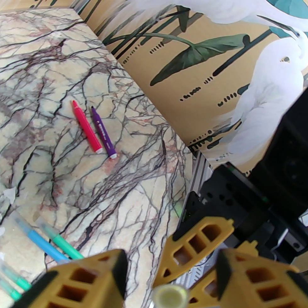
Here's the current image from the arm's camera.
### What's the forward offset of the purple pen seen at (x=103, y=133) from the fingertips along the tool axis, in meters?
0.324 m.

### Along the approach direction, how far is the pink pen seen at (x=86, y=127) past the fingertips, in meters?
0.301 m.

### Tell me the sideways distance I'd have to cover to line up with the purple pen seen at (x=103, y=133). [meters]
0.120 m left.

